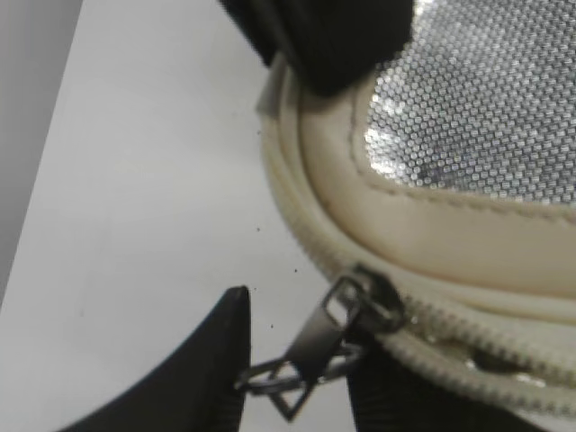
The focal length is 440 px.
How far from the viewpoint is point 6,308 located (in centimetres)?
35.2

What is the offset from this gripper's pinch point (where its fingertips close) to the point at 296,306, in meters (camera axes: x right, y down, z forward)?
(0.002, 0.021, 0.116)

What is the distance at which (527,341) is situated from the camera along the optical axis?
6.3 centimetres

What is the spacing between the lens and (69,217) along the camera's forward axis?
332mm

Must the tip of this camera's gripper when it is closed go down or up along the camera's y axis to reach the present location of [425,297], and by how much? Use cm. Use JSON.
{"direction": "up", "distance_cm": 2.0}

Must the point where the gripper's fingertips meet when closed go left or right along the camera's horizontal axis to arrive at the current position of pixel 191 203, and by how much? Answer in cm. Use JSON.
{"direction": "left", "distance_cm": 6.4}

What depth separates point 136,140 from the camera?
311 mm

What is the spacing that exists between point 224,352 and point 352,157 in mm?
44

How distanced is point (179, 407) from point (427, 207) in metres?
0.05

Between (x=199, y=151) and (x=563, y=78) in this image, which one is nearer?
(x=563, y=78)

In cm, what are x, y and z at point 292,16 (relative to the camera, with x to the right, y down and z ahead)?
(0.1, -2.7, 6.5)

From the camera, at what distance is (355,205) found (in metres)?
0.08

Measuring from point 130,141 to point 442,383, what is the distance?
0.29 metres

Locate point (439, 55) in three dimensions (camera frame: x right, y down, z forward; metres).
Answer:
(0.025, -0.024, 0.073)

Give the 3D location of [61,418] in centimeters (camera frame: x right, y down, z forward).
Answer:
(-15.4, 14.8, 30.4)

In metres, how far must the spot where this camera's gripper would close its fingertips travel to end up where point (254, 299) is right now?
0.13

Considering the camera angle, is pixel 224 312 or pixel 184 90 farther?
pixel 184 90

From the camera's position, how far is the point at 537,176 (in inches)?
2.58

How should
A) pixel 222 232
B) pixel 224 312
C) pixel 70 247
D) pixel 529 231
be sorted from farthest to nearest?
1. pixel 70 247
2. pixel 222 232
3. pixel 224 312
4. pixel 529 231

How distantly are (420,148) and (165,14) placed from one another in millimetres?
292

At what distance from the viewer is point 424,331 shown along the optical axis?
7.0 centimetres

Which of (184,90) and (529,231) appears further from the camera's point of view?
(184,90)

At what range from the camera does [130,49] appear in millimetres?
328

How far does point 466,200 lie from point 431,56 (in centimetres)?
2.5

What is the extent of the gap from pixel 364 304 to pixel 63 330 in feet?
1.00

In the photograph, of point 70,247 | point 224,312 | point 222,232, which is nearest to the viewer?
point 224,312

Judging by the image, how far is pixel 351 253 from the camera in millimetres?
75
